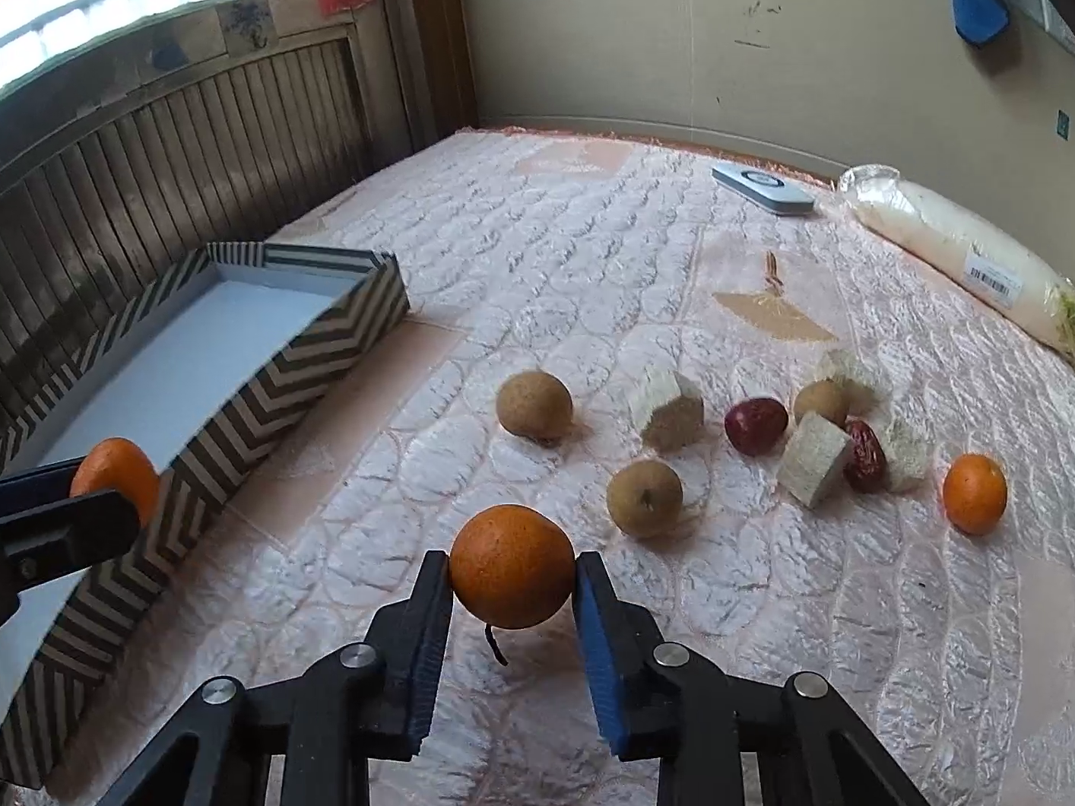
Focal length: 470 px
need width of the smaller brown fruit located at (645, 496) Roughly 2.5 cm.
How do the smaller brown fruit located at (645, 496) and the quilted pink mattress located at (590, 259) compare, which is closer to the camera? I'd say the smaller brown fruit.
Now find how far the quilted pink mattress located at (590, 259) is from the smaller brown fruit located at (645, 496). roughly 18.4 cm
